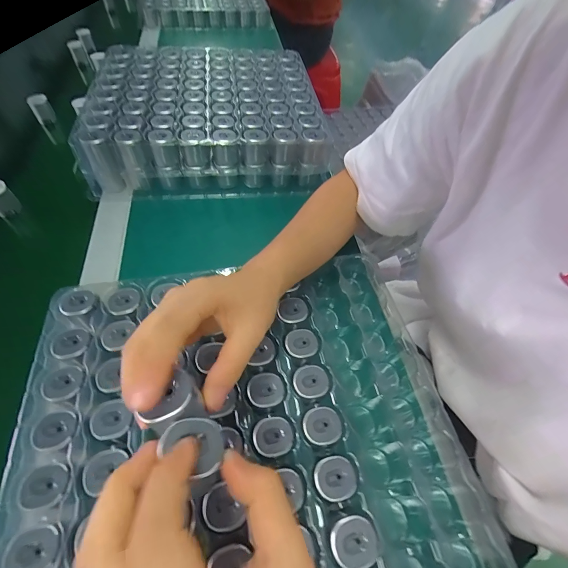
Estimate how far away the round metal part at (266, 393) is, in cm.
25.2
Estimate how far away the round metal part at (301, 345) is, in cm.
28.1
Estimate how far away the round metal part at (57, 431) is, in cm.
22.4
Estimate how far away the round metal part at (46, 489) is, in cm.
20.5
